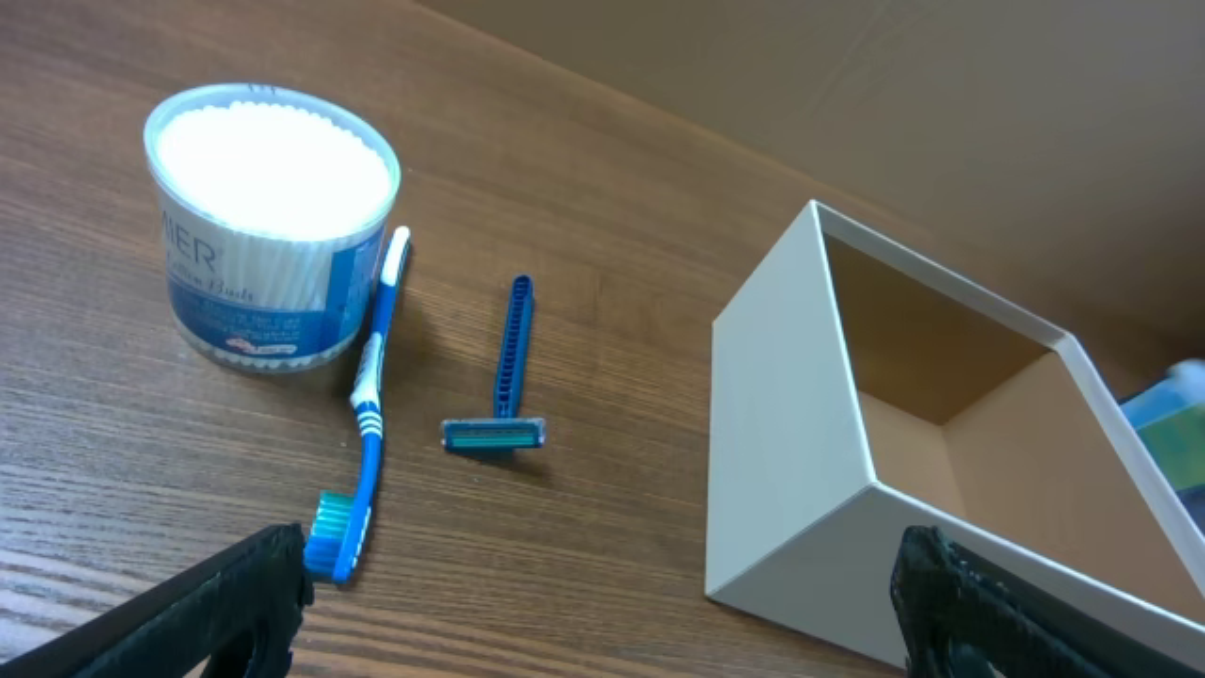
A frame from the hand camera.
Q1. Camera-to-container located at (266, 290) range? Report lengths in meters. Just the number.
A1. 0.213

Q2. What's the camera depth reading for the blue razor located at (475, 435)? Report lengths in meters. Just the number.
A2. 0.256

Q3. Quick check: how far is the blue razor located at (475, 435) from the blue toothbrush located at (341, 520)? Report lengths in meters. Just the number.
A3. 0.061

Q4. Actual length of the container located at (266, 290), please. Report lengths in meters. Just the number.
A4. 0.110

